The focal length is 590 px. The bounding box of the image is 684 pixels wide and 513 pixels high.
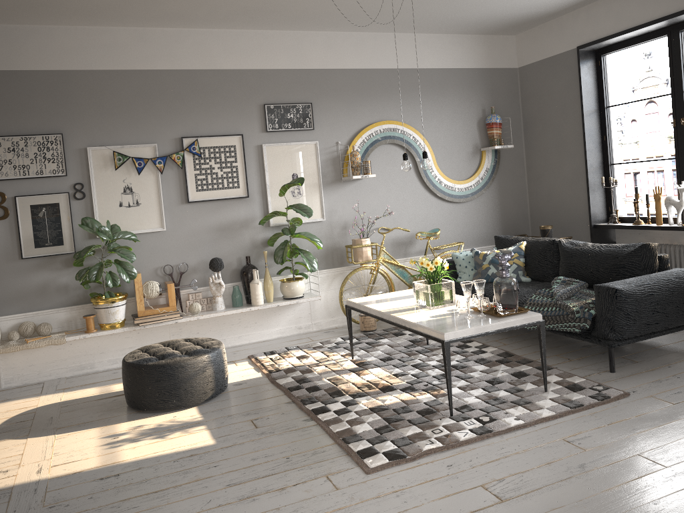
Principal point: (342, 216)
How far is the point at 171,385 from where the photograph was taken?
3937 mm

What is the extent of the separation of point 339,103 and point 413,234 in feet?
5.26

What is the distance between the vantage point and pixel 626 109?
139 ft

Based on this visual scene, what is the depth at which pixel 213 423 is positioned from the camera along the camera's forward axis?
12.2ft

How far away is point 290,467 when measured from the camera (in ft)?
9.84

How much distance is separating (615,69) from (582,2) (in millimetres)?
41805

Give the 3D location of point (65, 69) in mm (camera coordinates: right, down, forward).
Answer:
(-2377, -1256, 5074)

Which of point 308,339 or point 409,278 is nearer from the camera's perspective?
point 308,339

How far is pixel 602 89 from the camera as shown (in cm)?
607

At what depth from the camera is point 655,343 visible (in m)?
4.49

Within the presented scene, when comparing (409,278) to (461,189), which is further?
(461,189)

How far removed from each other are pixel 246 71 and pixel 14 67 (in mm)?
1974

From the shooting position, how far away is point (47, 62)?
502 cm

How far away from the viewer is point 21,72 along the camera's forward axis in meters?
4.95

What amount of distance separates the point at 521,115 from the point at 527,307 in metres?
3.12

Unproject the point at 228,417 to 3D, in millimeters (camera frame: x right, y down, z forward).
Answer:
(-724, 1286, 3781)

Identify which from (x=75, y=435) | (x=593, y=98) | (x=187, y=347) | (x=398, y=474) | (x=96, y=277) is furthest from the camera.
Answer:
(x=593, y=98)

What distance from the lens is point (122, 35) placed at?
525cm

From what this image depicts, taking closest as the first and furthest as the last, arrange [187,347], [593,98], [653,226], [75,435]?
[75,435] → [187,347] → [653,226] → [593,98]

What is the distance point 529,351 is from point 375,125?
109 inches

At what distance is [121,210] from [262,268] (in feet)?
4.63

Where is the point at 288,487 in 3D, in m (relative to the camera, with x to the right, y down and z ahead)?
(-0.25, 1.29, 2.80)

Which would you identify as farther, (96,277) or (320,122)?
(320,122)
